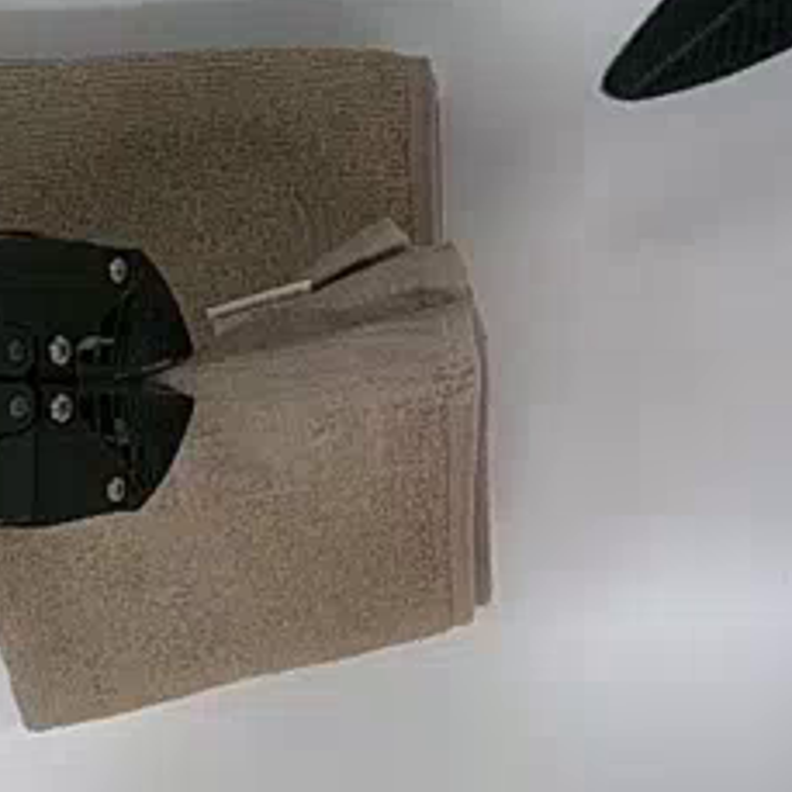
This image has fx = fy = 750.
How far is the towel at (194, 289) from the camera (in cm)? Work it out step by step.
Actual span ≈ 21.0 cm
Opposite edges: (161, 58), (250, 674)
Apparent span = √((250 − 161)² + (674 − 58)²) = 622 px
Distance = focal length × actual span ÷ apparent span = 750 × 21.0 ÷ 622 = 25.3 cm
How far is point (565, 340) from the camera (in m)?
0.320
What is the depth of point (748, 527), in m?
0.368
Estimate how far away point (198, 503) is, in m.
0.230
